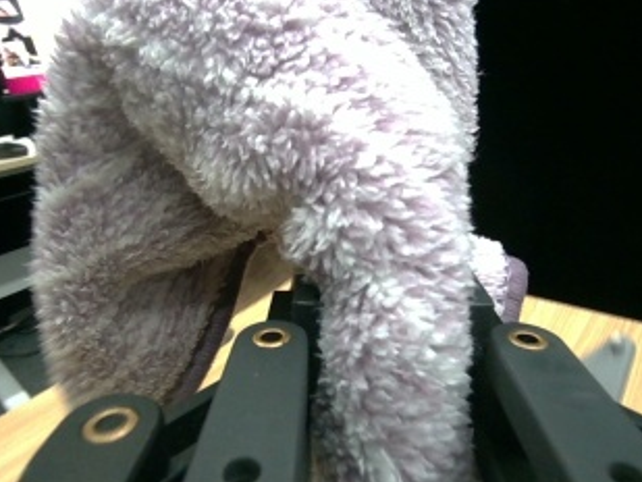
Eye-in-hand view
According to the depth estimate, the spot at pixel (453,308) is 0.072 m from the camera.
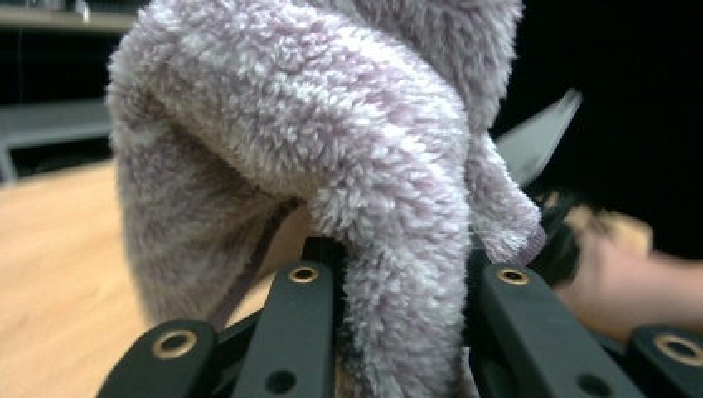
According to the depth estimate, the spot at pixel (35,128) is 1.434 m from the camera.
